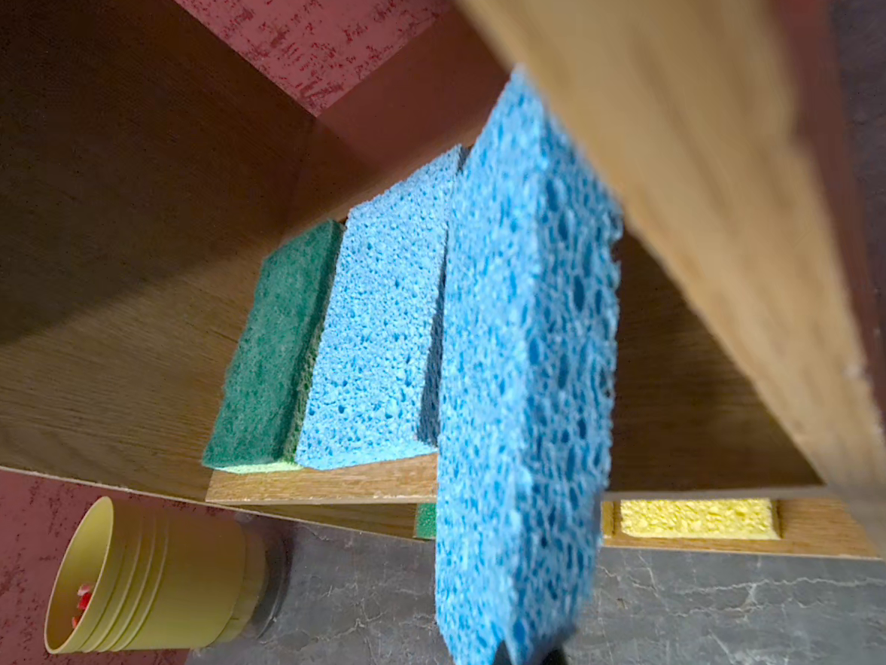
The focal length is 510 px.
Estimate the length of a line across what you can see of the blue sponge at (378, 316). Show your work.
Real span: about 11.8 cm
Opposite edges: (365, 462), (390, 189)
Span in the image = sqrt((390 - 365)^2 + (462 - 189)^2) = 274 px
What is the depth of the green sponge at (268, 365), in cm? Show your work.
Real span: about 11.5 cm
Opposite edges: (249, 472), (292, 240)
Span in the image = sqrt((292 - 249)^2 + (472 - 240)^2) = 236 px
Distance = focal length * real span / span in the image = 510 * 11.5 / 236 = 24.9 cm
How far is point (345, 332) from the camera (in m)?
0.22
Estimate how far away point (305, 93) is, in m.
0.58
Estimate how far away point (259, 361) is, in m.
0.25
